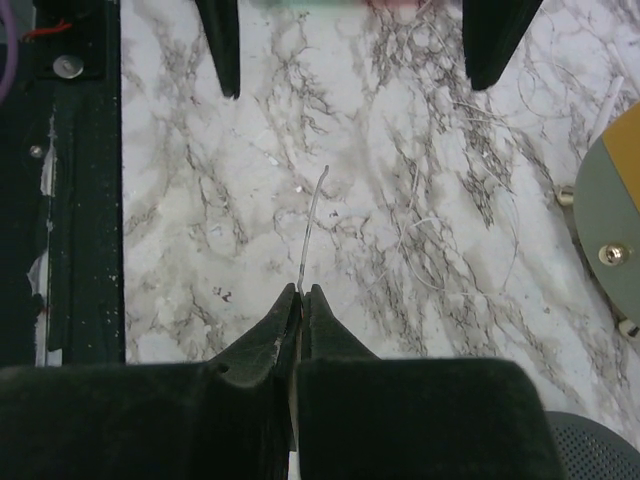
Prompt: Does the surface at (165,138) sit beyond the 30 inches mark from the camera?
Response: no

Prompt: depth of the surface at (153,252)
Response: Looks like 15 inches.

Prompt: Of the surface at (518,75) and the surface at (255,363), which has the smaller depth?
Response: I'd say the surface at (255,363).

Prompt: distance camera the surface at (197,25)
Response: The surface at (197,25) sits about 18 inches away.

Prompt: What is the distance between the camera and the surface at (469,234)?
Response: That's 17 inches.

Prompt: How far does the camera sit from the surface at (294,47)?
Response: The surface at (294,47) sits about 18 inches away.

